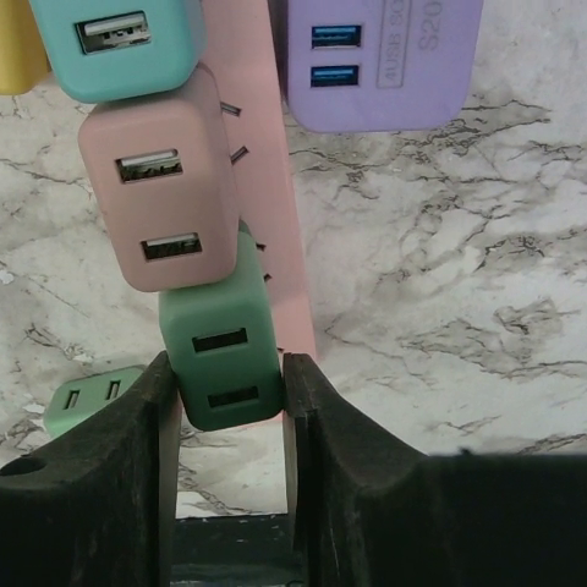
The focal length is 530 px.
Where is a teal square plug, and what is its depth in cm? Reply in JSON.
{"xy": [93, 391], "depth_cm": 21.4}
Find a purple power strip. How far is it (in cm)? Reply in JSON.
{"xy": [377, 64], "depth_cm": 13.6}
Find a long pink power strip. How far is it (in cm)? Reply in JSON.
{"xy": [236, 58], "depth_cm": 13.5}
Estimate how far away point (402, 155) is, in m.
0.18
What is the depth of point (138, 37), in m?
0.09
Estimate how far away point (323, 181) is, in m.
0.18
